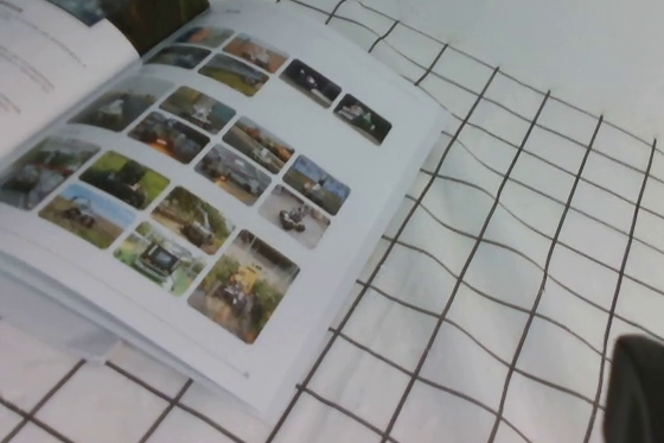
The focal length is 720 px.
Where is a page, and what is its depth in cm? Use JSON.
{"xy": [215, 200], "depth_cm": 41.0}
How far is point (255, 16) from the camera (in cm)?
54.3
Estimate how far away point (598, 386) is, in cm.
41.4
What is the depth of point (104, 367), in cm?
35.0
